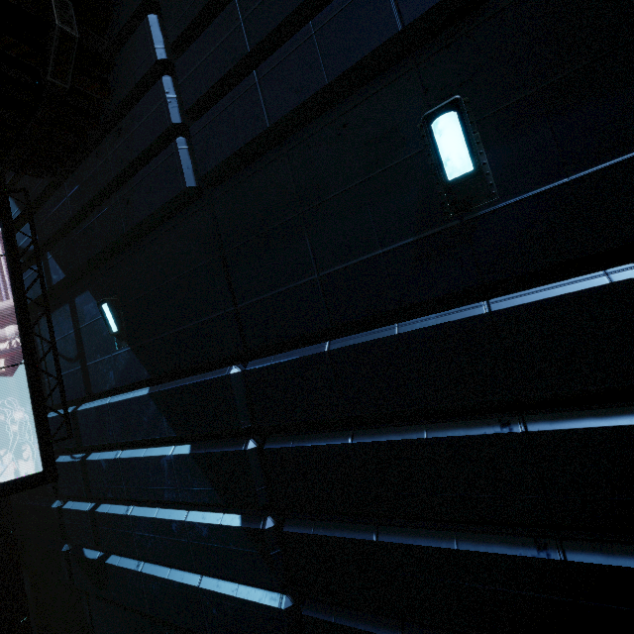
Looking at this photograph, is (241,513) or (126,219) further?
(126,219)

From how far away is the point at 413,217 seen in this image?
2.95 metres

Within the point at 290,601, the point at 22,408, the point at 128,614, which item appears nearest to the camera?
the point at 290,601

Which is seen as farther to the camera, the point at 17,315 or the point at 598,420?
the point at 17,315

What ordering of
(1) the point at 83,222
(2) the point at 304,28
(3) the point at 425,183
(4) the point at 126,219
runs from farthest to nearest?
(1) the point at 83,222 > (4) the point at 126,219 > (2) the point at 304,28 > (3) the point at 425,183

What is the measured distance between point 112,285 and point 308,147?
14.2 ft

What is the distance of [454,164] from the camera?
266 cm

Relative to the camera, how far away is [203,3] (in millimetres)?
3846

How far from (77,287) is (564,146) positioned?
25.0 ft

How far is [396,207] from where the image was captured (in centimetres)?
302

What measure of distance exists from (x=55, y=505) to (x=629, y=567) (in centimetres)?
935

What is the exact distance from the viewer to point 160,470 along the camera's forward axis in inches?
189

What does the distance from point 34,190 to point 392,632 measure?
928cm

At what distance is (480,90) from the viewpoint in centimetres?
262

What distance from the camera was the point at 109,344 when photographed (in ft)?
18.9

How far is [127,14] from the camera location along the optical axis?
4613 mm

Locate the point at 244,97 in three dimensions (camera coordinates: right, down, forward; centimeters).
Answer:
(-83, -250, 361)

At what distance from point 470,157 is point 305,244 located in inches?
68.9

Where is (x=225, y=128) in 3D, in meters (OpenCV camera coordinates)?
(-1.09, -2.25, 3.78)

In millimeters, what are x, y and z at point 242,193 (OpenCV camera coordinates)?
(-939, -1548, 3979)

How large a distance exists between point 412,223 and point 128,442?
217 inches

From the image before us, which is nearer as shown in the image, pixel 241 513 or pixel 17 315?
pixel 241 513

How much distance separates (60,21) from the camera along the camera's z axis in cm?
407
